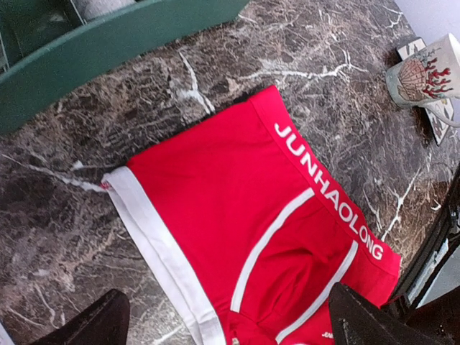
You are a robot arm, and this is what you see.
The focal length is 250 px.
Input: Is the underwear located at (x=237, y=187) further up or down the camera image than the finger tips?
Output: up
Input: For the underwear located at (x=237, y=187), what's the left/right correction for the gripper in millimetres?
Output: right: 9 millimetres
